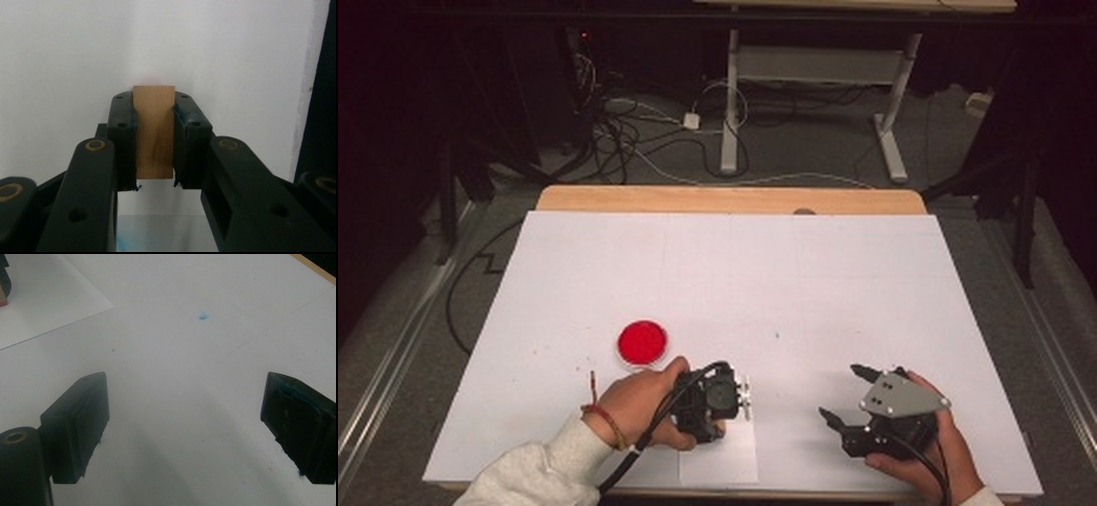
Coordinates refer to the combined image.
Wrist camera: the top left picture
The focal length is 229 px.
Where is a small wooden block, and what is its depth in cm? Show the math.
Position in the image: (154, 130)
Edges: (154, 86), (154, 178)
Span in pixels = 178 - 86 = 92 px
True span ≈ 3.9 cm
Distance = focal length * true span / span in pixels = 229 * 3.9 / 92 = 9.7 cm
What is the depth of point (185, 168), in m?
0.084
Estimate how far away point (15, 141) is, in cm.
10.8
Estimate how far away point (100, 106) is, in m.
0.105
